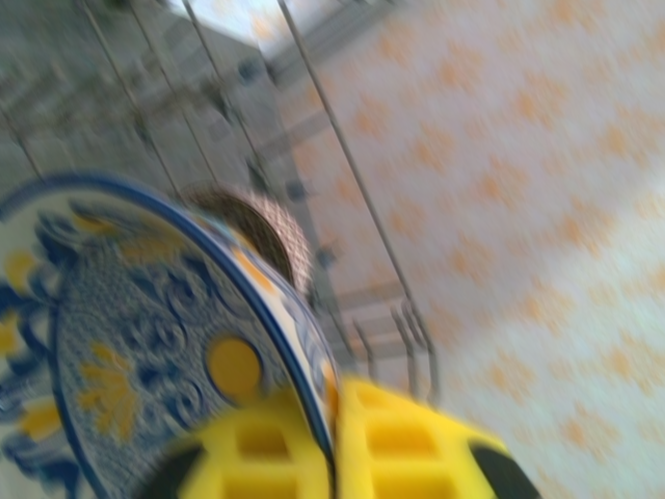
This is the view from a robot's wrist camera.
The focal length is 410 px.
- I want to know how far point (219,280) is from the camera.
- 122 mm
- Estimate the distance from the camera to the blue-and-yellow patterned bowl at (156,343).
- 133 mm
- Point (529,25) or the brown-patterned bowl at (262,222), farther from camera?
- point (529,25)
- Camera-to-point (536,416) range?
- 459 mm
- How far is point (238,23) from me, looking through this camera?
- 491 mm
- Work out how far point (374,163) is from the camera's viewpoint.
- 538 mm
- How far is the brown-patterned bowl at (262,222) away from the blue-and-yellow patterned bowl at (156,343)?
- 130 mm
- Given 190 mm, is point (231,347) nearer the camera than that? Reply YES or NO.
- YES
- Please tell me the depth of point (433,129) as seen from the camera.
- 490 mm
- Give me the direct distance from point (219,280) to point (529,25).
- 452 mm
